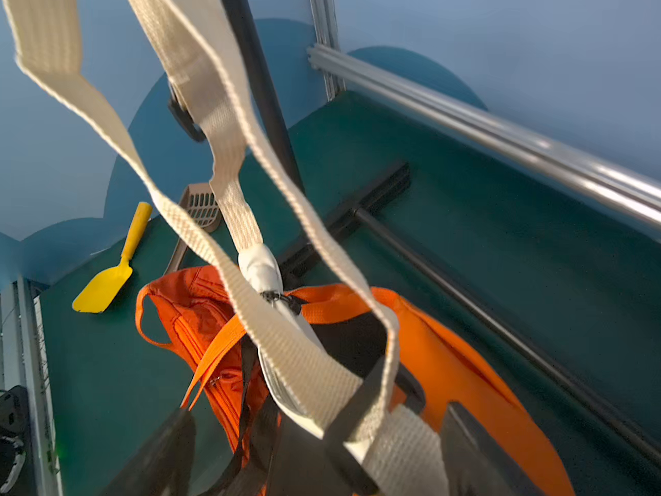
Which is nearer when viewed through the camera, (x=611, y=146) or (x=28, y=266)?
(x=611, y=146)

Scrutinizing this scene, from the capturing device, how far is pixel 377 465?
3.54 inches

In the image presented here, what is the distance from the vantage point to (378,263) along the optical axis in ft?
1.653

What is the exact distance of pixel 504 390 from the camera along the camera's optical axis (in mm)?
362

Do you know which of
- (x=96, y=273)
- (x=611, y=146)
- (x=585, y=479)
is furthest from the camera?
(x=96, y=273)

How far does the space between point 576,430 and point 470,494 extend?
373 millimetres

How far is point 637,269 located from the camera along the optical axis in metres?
0.443

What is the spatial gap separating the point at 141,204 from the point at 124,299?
0.181 m

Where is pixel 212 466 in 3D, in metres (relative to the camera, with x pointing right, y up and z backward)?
(-0.025, -0.043, -0.072)

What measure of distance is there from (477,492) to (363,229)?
1.571 ft

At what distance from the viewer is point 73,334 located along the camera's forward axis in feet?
1.705

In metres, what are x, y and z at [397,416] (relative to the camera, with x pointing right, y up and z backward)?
(0.018, -0.042, -0.096)

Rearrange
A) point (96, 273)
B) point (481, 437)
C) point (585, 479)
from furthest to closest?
point (96, 273)
point (585, 479)
point (481, 437)

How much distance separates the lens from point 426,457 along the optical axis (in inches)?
3.01

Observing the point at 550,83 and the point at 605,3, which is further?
the point at 550,83

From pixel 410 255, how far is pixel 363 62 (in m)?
0.410

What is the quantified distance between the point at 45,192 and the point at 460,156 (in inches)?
28.15

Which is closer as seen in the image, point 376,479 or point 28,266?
point 376,479

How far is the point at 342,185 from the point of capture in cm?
61.2

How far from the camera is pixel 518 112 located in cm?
51.2

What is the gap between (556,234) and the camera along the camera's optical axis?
48.8 centimetres

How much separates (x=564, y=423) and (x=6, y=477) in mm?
622

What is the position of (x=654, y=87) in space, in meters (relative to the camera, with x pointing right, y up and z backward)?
(0.336, 0.156, -0.381)
